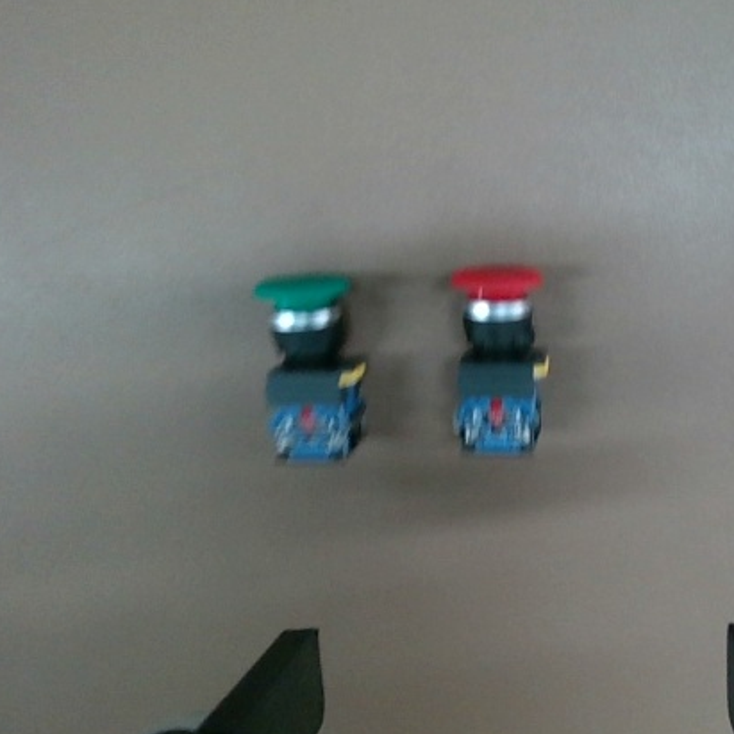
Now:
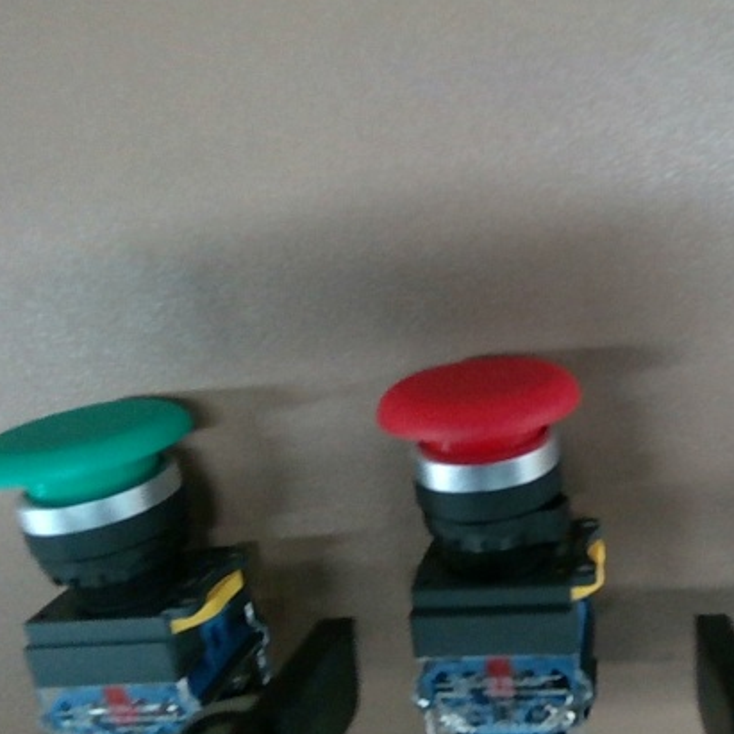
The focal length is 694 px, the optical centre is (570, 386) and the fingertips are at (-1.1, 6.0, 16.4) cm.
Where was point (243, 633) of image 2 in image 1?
[358, 402]
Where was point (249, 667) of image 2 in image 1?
[357, 422]
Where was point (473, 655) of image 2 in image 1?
[484, 396]
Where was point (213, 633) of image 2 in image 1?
[351, 391]
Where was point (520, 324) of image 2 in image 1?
[516, 248]
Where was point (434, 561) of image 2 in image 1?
[471, 352]
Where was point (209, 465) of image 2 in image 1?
[351, 312]
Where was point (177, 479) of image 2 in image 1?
[339, 313]
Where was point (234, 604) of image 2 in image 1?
[359, 382]
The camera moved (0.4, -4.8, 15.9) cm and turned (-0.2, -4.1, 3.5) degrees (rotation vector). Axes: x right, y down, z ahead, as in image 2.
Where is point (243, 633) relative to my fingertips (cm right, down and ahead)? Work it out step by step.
In image 1: (358, 402)
Lens distortion: small
Without the rotation = (358, 402) rotated by (0.2, 4.1, -3.5) degrees = (412, 410)
Parallax in y = 410 − 633 = -223 px
Pixels from centre = 410 − 386 = 24 px
Depth = (focal length × move down − pixels from centre × move ahead) / parallax = (694 × (-4.8) − 24 × 15.9) / (-223) = (-3331.2 − 381.6) / (-223) = -3712.8 / (-223) = 16.6 cm
Right of the camera = (x − centre x) × depth / focal length = (243 − 570) × 16.6 / 694 = -7.8 cm
Down from the camera = (y − centre y) × depth / focal length = (633 − 386) × 16.6 / 694 = 5.9 cm
From the fingertips = (right, down, depth) − fingertips = (-7.8, 5.9, 16.6) − (-1.1, 6.0, 16.4) = (-6.7, -0.1, 0.2) cm
Is that point where the fingertips would close? no
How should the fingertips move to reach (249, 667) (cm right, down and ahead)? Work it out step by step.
In image 1: (357, 422)
Lens distortion: small
Without the rotation = (357, 422) rotated by (0.2, 4.1, -3.5) degrees = (413, 430)
Parallax in y = 430 − 667 = -237 px
Pixels from centre = 430 − 386 = 44 px
Depth = (focal length × move down − pixels from centre × move ahead) / parallax = (694 × (-4.8) − 44 × 15.9) / (-237) = (-3331.2 − 699.6) / (-237) = -4030.8 / (-237) = 17.0 cm
Right of the camera = (x − centre x) × depth / focal length = (249 − 570) × 17.0 / 694 = -7.9 cm
Down from the camera = (y − centre y) × depth / focal length = (667 − 386) × 17.0 / 694 = 6.9 cm
From the fingertips = (right, down, depth) − fingertips = (-7.9, 6.9, 17.0) − (-1.1, 6.0, 16.4) = (-6.8, 0.9, 0.6) cm
Is that point where the fingertips would close? no
